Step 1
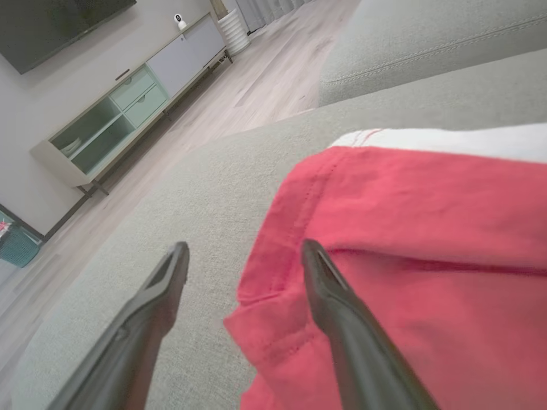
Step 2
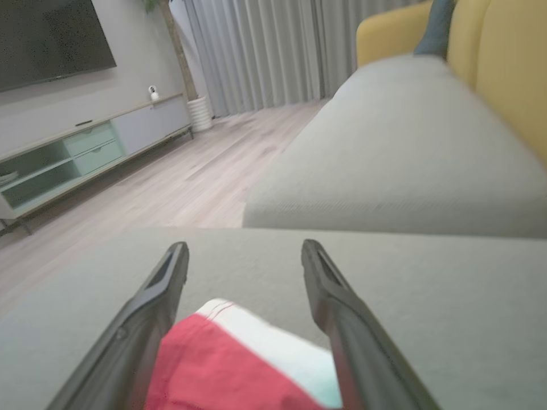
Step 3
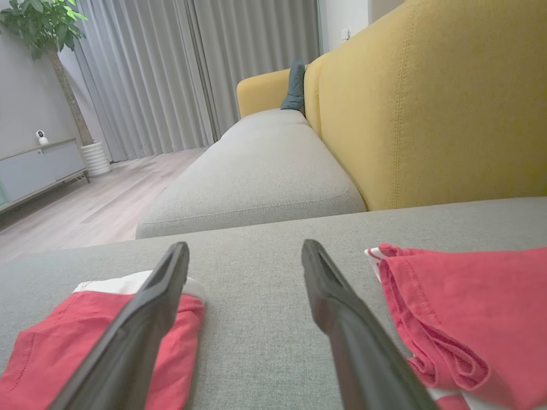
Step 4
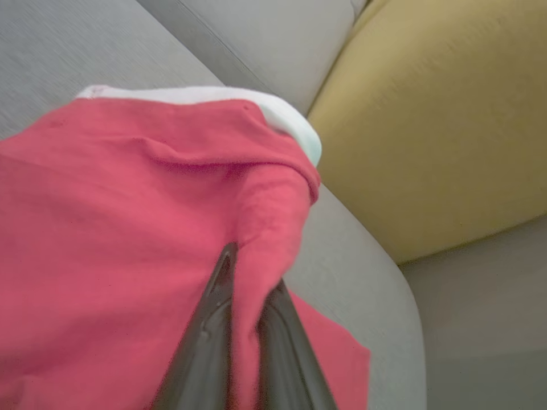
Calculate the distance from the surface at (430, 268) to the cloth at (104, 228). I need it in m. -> Just about 0.54 m.
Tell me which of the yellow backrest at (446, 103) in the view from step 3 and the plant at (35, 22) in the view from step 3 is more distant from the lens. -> The plant is further away.
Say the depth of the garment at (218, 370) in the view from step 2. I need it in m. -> It's 0.16 m away.
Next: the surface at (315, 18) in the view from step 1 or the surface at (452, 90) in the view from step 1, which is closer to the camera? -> The surface at (452, 90) in the view from step 1.
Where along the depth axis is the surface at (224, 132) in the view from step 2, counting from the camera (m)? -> Its depth is about 3.10 m.
